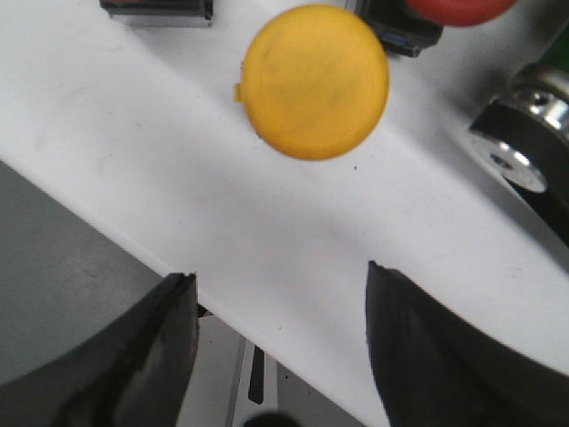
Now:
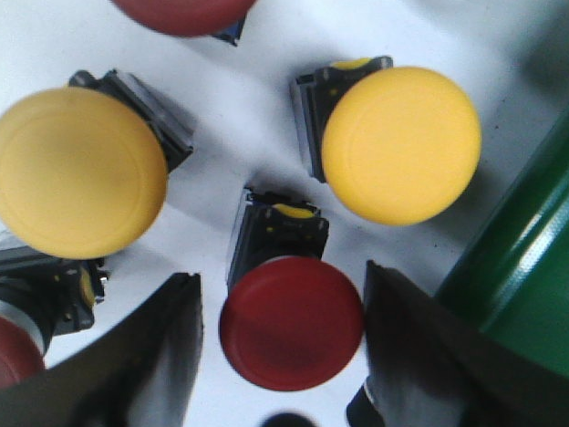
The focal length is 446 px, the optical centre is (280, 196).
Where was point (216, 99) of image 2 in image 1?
out of view
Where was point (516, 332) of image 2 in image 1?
out of view
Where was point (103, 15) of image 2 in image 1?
out of view
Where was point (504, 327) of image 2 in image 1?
out of view
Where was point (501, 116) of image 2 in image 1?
out of view
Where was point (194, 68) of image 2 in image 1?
out of view
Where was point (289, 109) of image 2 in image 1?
out of view
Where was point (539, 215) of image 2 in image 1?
out of view
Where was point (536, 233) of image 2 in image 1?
out of view
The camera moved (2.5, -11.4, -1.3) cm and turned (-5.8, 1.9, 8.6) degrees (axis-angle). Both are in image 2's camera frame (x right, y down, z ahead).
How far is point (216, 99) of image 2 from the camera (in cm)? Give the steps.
Match in image 1: out of view, so can't triangulate
Estimated depth ≈ 17.1 cm
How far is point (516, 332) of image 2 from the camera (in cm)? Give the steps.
Match in image 1: out of view, so can't triangulate
Estimated depth ≈ 13.2 cm
